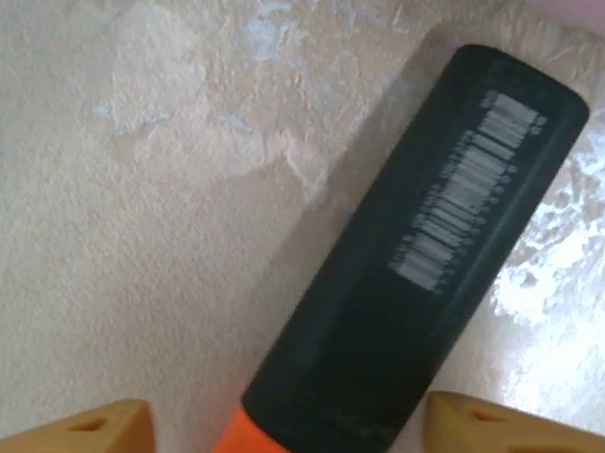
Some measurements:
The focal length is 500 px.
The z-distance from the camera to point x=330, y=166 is 9.2 cm.
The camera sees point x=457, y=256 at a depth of 8.0 cm.
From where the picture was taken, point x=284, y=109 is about 9.0 cm away.
